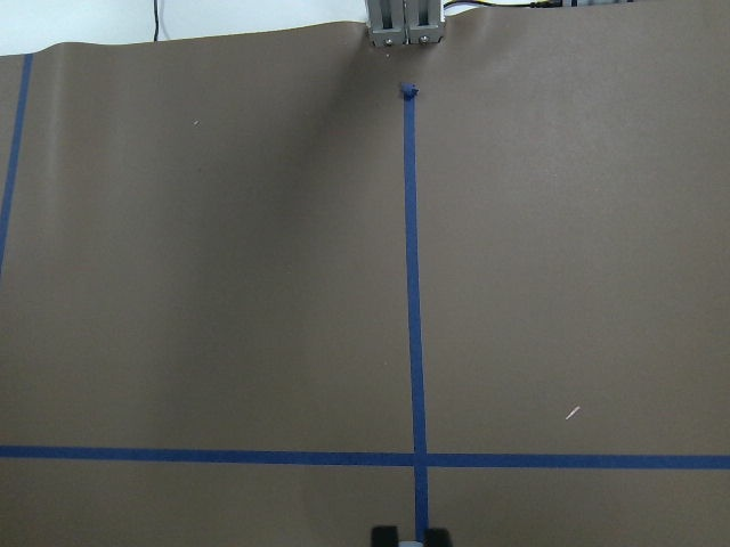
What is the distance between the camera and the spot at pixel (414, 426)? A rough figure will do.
17 inches.
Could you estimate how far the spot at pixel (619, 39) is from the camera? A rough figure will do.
19 inches.
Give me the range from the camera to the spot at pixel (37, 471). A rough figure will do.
18 inches.
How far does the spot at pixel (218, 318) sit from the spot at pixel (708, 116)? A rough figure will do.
18 inches.
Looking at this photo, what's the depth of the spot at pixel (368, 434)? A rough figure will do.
17 inches.
